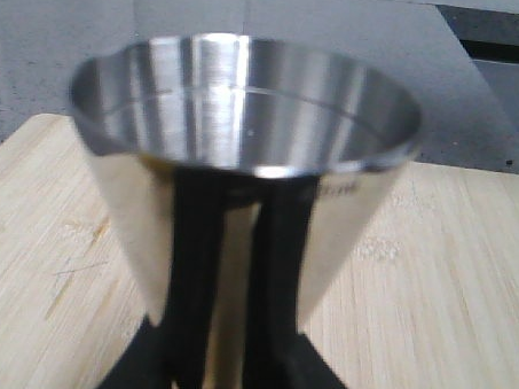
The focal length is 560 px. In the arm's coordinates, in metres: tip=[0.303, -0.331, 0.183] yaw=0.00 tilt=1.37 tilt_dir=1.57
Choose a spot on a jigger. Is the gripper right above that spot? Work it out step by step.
Jigger: at (245, 156)
Where the gripper would land: below the image
Offset right in the image: about 0.004 m
Offset up in the image: about 0.010 m
Image right, in the arm's axes = (cos(yaw), sin(yaw)) = (cos(0.00), sin(0.00)) = (1.000, 0.000)
Image up, in the arm's axes = (-sin(yaw), cos(yaw)) = (0.000, 1.000)
Move = offset right * image right + offset up * image up = 0.004 * (1.000, 0.000) + 0.010 * (0.000, 1.000) = (0.004, 0.010) m
Goal = tip + move = (0.303, -0.331) + (0.004, 0.010) = (0.307, -0.321) m
Length of the move = sqrt(0.004^2 + 0.010^2) = 0.011 m
Lined up (within 0.02 m)? 0.011 < 0.02, so yes
